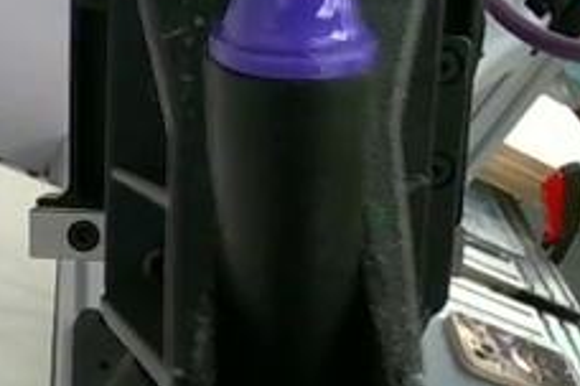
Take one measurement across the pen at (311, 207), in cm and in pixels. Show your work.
True size ≈ 1.5 cm
Edges: (216, 202), (363, 211)
Size in pixels = √((363 - 216)² + (211 - 202)²) = 147 px
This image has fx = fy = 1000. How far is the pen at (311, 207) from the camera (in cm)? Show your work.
Distance = focal length · true size / size in pixels = 1000 · 1.5 / 147 = 10.2 cm
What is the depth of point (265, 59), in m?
0.091
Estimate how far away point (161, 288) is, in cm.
16.5
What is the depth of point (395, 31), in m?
0.134
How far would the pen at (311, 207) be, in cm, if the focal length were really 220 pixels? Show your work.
Distance = focal length · true size / size in pixels = 220 · 1.5 / 147 = 2.2 cm
